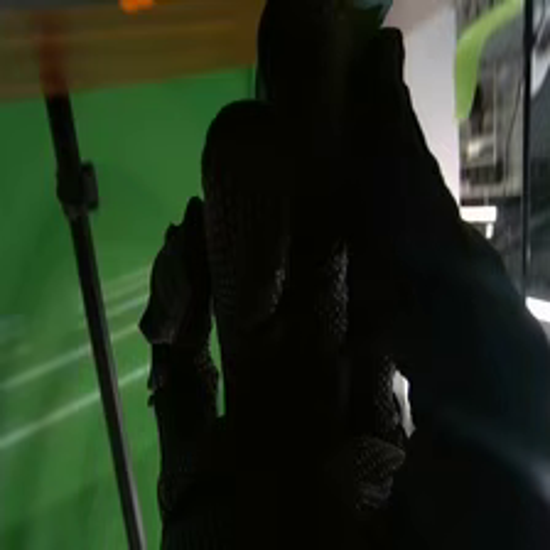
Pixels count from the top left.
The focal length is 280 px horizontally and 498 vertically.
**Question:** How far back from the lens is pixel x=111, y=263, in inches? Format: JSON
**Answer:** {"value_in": 40.0}

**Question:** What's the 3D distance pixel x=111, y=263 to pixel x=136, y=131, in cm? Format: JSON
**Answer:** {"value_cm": 28.9}

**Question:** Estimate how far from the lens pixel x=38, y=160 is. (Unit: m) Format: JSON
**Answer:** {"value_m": 0.927}

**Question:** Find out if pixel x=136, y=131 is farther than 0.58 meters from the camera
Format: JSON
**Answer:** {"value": true}

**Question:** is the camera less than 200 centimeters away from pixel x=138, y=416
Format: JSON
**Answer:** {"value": true}

